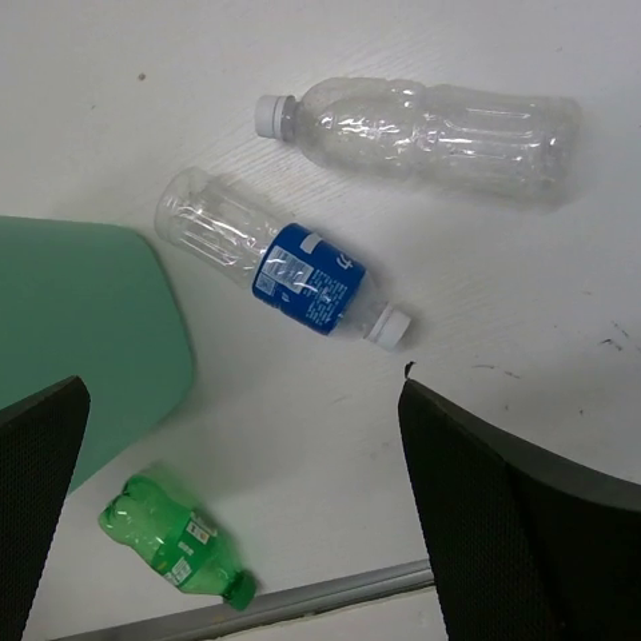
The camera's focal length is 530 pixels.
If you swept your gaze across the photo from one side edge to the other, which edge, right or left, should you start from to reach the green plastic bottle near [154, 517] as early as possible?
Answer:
left
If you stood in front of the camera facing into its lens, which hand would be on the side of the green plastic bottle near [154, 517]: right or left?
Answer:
right
